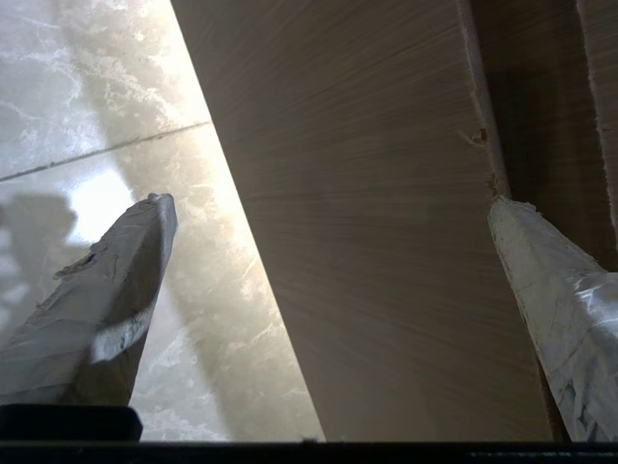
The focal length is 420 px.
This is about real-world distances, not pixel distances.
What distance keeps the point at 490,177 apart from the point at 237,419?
1.910 ft

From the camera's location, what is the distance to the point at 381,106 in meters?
0.187

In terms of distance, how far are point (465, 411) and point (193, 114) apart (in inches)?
19.88

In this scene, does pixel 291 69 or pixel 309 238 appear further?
pixel 309 238

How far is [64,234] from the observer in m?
0.502

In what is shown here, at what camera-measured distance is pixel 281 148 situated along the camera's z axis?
0.280 m

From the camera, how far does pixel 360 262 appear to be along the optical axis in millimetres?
249

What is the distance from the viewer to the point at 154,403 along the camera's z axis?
1.832 ft

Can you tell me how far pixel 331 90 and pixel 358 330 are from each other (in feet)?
0.517

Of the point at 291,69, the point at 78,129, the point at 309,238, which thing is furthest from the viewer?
the point at 78,129

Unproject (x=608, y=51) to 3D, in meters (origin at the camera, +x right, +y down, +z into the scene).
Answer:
(0.084, -0.051, 0.117)

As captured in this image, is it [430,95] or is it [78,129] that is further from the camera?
[78,129]

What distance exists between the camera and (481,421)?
8.15 inches

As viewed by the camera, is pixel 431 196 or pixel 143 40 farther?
pixel 143 40

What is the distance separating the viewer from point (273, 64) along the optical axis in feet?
0.823

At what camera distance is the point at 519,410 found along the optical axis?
0.184 meters

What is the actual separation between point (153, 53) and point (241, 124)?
314 millimetres

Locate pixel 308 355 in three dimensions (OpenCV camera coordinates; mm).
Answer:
(-2, 114, 384)

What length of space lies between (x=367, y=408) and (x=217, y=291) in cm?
33.7

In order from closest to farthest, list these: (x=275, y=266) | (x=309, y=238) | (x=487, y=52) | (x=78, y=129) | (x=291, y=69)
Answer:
(x=487, y=52) < (x=291, y=69) < (x=309, y=238) < (x=275, y=266) < (x=78, y=129)

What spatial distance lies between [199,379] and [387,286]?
44.5 cm

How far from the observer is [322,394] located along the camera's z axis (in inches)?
15.37

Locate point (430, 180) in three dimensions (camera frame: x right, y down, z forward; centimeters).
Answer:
(5.2, -2.2, 17.8)
